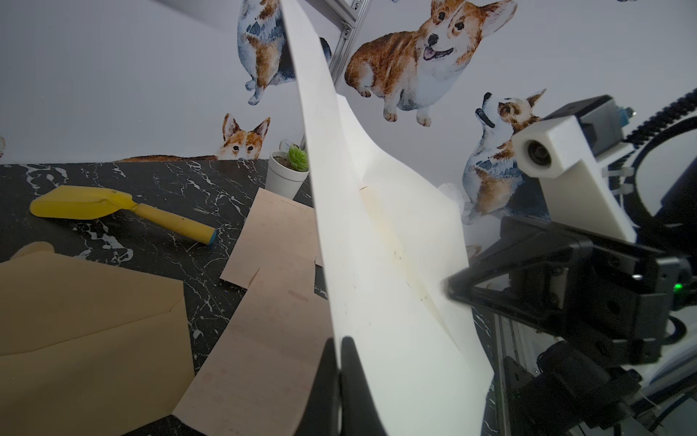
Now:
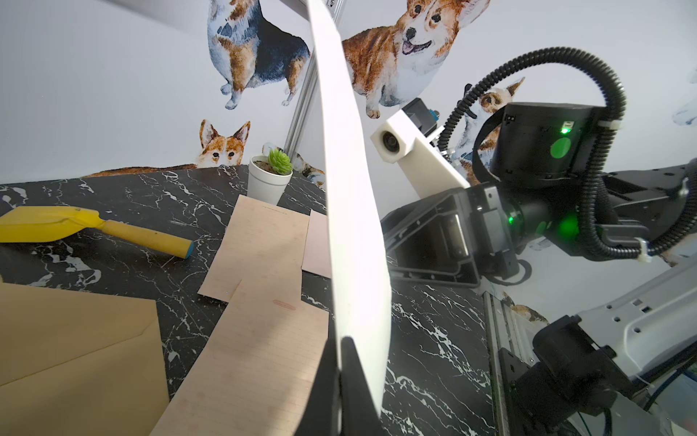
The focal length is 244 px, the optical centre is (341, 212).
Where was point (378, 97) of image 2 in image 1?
[396, 100]
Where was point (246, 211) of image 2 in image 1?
[265, 204]
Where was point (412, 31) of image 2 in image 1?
[434, 37]
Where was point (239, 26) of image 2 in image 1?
[267, 25]
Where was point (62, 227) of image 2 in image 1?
[101, 207]
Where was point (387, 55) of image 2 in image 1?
[407, 60]
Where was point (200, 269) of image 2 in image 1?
[221, 256]
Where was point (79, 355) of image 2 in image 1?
[116, 325]
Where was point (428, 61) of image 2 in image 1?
[449, 68]
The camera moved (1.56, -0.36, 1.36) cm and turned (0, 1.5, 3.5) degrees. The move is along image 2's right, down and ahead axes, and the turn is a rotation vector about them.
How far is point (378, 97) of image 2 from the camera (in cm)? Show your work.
In image 1: (396, 100)
Lens distortion: small
Corrected for the turn = (396, 100) rotated by (0, -1.5, -3.5) degrees = (382, 98)
Disparity in x = 382 - 378 = 4 px, too small to triangulate
Estimated depth ≈ 67.6 cm
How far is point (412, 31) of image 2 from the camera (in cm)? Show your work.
In image 1: (434, 37)
Lens distortion: small, but non-square pixels can throw off triangulation
Estimated depth ≈ 60.1 cm
